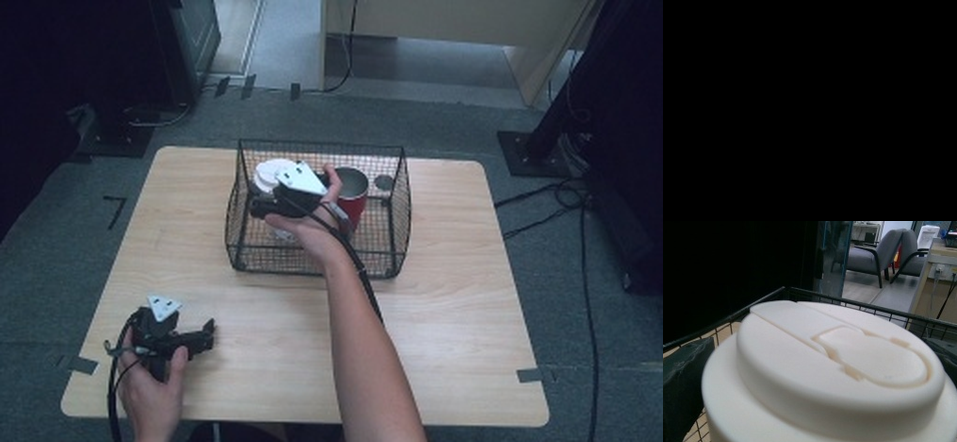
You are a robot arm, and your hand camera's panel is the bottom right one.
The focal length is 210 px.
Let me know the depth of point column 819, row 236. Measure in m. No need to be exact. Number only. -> 1.2
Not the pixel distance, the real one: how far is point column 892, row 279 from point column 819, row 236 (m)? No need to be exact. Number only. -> 2.4
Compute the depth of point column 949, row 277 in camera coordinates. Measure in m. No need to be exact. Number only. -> 1.2
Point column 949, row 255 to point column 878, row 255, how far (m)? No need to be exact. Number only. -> 2.0
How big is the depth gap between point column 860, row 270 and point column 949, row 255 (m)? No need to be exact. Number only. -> 2.0
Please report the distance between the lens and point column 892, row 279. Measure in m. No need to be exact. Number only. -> 3.3
